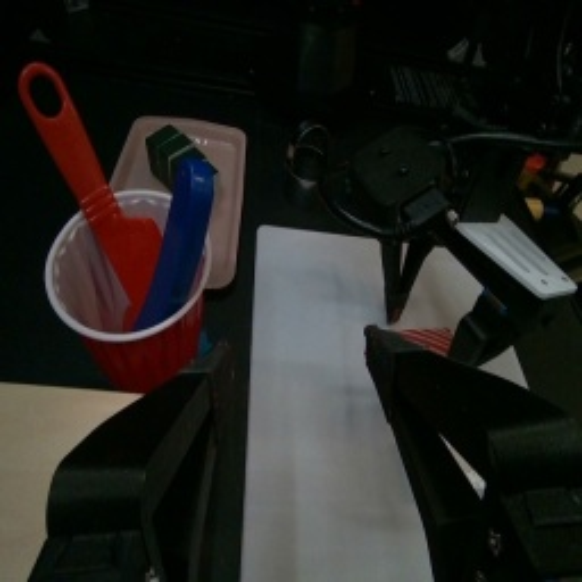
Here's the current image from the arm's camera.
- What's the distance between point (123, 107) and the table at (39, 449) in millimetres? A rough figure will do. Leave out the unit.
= 419
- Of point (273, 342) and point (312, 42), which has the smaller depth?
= point (273, 342)
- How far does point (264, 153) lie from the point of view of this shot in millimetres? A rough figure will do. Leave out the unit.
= 477
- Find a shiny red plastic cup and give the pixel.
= (126, 296)
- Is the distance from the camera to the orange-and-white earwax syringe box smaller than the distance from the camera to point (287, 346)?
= not found
